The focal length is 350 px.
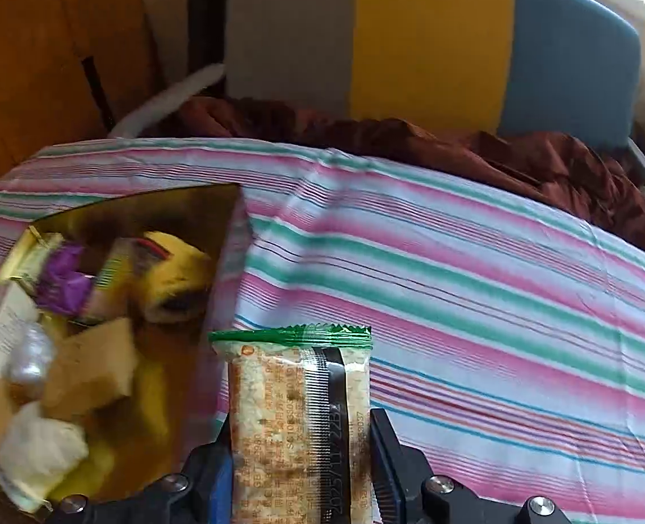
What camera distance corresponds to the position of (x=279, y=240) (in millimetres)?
317

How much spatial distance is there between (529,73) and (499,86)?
9.0 cm

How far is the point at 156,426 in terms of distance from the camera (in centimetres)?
19.5

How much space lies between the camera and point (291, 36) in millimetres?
795

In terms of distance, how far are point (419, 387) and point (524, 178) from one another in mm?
385

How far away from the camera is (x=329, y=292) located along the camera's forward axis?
0.889 ft

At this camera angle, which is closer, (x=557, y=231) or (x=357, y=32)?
(x=557, y=231)

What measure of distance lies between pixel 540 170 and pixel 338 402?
0.51m

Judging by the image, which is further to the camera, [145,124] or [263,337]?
[145,124]

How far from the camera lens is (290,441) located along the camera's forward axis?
92mm

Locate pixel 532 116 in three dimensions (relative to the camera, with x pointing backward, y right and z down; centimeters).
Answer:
(-70.8, 51.9, -38.8)

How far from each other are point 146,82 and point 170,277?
1.34m

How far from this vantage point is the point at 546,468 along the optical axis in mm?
172

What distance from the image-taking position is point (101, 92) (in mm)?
954

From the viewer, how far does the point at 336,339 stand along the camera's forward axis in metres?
0.12

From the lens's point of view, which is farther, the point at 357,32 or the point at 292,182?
the point at 357,32

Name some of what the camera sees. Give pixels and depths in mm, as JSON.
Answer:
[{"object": "cracker packet", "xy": [299, 473], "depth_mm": 87}, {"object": "striped bedsheet", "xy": [506, 292], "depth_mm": 275}, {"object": "dark red blanket", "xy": [523, 155], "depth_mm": 468}]

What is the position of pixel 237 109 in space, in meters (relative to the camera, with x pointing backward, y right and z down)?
(-0.556, -0.142, -0.271)
